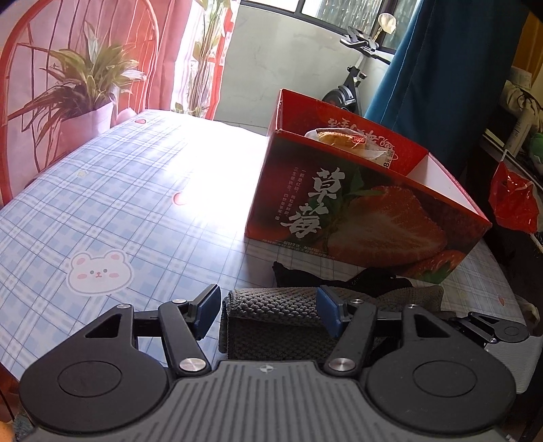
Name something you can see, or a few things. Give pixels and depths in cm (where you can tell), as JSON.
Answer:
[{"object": "blue plaid cloth", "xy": [119, 211], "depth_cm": 25.8}, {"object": "red bag", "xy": [514, 201]}, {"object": "blue curtain", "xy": [441, 78], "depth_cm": 39.2}, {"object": "wrapped bun", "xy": [343, 138], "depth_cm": 31.9}, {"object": "bear sticker", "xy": [98, 270], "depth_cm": 19.8}, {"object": "potted plant", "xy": [85, 112], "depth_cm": 32.1}]

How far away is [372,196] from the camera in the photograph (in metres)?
0.233

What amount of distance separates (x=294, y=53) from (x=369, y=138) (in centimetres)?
175.1

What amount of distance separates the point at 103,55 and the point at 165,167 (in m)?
0.253

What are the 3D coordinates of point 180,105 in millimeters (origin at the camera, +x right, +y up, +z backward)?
(-273, 392, -701)

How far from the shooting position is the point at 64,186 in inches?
10.16

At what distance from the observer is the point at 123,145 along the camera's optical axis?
1.186 ft

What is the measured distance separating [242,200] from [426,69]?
50.6cm

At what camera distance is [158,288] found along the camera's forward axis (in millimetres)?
209

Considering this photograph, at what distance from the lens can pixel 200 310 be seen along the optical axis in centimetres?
10.1

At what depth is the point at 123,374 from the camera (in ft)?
0.164

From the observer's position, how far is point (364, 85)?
149.2cm

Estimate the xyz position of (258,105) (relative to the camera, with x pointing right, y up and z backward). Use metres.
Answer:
(-0.075, 1.019, -1.916)

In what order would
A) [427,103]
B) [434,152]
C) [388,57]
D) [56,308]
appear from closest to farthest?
[56,308] < [427,103] < [434,152] < [388,57]

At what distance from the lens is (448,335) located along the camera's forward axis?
0.063m

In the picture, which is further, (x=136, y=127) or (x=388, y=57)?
(x=388, y=57)

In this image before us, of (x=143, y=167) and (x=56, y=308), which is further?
(x=143, y=167)

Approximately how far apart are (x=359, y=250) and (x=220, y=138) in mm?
343
